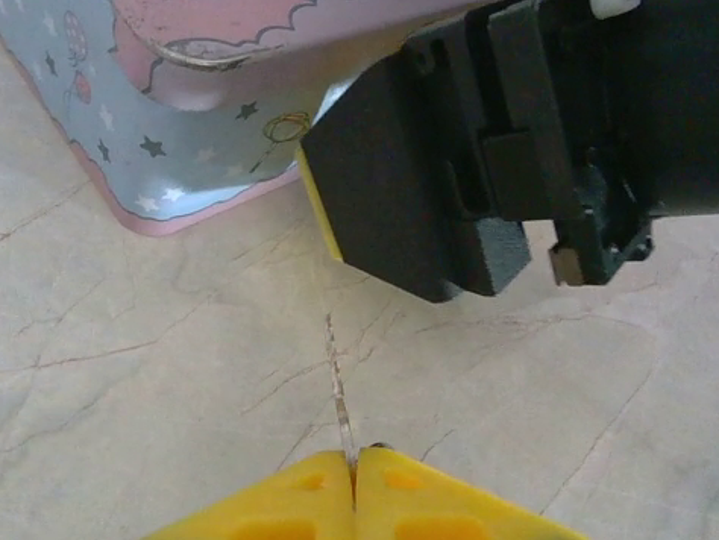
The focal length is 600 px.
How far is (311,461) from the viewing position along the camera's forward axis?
3.39 inches

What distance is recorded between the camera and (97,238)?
173 mm

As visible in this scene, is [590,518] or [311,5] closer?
[311,5]

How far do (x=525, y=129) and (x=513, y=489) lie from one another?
0.122 metres

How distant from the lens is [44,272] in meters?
0.163

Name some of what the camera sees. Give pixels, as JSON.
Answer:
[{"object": "key", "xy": [340, 387]}]

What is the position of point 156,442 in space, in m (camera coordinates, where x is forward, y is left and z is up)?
(0.154, 0.052, -0.045)

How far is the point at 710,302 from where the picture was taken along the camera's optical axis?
0.911ft

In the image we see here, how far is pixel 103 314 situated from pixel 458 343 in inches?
4.53

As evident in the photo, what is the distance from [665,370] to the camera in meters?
0.243

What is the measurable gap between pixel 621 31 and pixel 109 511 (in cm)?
15.8

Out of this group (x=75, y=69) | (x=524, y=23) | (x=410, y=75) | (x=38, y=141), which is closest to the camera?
(x=524, y=23)

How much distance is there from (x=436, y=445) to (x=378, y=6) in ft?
0.422

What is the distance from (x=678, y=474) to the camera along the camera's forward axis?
219mm

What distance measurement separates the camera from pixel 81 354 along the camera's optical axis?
15.6 centimetres

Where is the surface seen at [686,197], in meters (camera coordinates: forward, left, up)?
(0.126, -0.069, 0.015)

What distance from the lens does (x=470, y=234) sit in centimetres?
13.7

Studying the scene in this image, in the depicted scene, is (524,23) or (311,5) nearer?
(524,23)
